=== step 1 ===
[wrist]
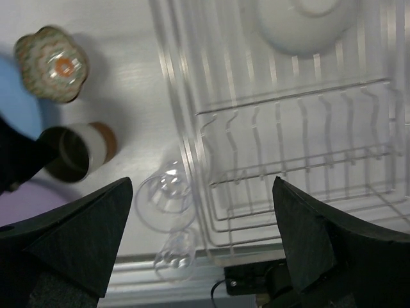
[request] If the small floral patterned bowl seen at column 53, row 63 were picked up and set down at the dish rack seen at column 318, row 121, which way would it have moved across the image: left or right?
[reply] right
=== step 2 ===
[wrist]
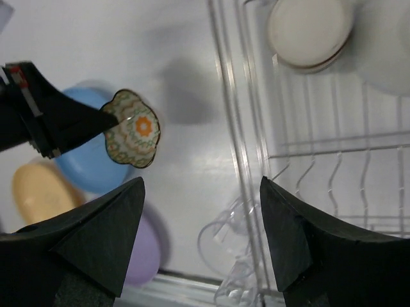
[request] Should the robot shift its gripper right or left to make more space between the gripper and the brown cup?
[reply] left
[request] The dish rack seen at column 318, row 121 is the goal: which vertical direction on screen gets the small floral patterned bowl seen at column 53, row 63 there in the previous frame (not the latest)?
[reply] down
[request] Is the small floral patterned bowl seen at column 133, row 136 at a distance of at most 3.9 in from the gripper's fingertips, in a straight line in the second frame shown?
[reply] no
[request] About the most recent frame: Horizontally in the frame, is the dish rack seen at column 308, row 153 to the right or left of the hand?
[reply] right
